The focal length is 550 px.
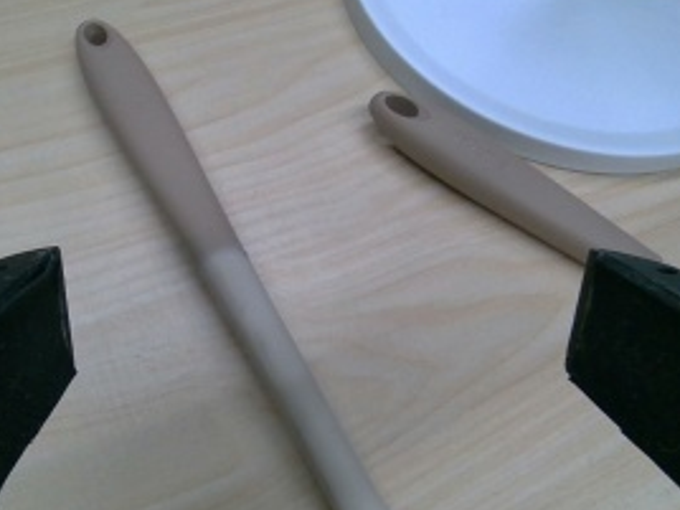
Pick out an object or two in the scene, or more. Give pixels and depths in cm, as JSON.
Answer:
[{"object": "stand", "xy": [567, 54], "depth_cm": 24.6}]

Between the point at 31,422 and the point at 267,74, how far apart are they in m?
0.179

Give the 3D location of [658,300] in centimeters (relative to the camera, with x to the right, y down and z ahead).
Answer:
(4.6, 0.7, 8.4)

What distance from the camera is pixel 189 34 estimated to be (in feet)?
0.751

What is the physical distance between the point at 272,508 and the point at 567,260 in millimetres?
138

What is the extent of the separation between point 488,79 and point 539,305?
0.095 meters

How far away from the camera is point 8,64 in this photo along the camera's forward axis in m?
0.206

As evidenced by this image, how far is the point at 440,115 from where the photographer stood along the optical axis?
213mm

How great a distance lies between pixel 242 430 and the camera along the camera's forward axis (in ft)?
0.541

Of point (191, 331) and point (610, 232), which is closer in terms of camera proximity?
point (191, 331)

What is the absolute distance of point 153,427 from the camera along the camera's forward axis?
0.160 meters

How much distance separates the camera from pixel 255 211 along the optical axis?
198 mm

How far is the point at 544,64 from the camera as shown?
0.241 metres

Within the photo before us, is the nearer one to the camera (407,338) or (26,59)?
(407,338)

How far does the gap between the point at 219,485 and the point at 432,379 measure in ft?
0.248

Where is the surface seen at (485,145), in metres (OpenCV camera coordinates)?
(0.053, -0.040, 0.211)

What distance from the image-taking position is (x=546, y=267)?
0.211 metres

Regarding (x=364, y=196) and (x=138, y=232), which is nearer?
(x=138, y=232)
